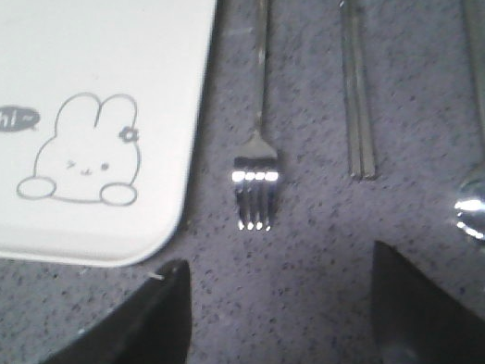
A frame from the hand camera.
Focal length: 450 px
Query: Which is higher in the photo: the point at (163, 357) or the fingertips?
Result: The fingertips
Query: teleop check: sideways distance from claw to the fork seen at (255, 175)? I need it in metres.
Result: Left by 0.015 metres
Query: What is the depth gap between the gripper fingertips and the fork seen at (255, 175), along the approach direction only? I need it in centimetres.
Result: 14.1 centimetres
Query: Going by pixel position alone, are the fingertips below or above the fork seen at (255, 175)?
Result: Below
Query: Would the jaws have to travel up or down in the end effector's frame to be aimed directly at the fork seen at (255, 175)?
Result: Down
